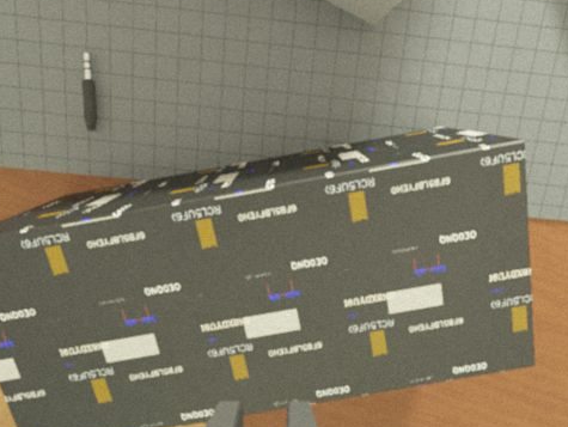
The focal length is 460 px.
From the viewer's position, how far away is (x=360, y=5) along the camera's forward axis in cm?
22.2

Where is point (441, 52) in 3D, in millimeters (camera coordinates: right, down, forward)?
(86, -88, 250)

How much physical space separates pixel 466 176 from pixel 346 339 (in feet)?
0.258

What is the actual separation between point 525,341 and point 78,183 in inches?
9.66

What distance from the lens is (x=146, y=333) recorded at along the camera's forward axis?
18.4 cm

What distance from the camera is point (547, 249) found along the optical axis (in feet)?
0.905

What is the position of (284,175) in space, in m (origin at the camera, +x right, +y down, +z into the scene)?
(0.000, -0.015, 0.189)

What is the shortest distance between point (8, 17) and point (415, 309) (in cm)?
25.1

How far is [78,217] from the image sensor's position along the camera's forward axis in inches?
7.14

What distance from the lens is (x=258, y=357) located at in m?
0.186

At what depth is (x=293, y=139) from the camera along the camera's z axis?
0.263 meters

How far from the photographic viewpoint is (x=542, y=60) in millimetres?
250

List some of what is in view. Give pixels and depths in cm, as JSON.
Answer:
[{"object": "box", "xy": [256, 285], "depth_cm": 17.9}, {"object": "plug", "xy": [89, 95], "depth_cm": 25.3}]

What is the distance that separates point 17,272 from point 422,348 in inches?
6.35

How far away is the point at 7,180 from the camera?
0.273m
